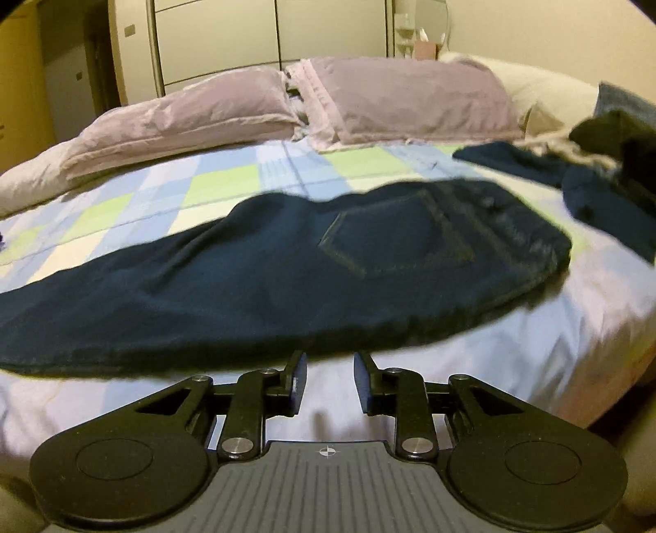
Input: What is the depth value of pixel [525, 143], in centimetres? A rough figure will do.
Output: 70 cm
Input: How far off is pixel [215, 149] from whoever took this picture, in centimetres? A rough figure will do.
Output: 74 cm
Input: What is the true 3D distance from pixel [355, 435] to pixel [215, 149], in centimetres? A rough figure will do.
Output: 80 cm
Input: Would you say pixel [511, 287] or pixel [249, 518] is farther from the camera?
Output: Pixel [511, 287]
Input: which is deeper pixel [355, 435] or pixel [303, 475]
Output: Pixel [355, 435]
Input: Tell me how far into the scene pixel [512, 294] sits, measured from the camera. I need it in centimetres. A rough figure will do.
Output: 24 cm
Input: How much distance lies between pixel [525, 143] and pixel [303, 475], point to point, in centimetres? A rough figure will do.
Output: 97 cm
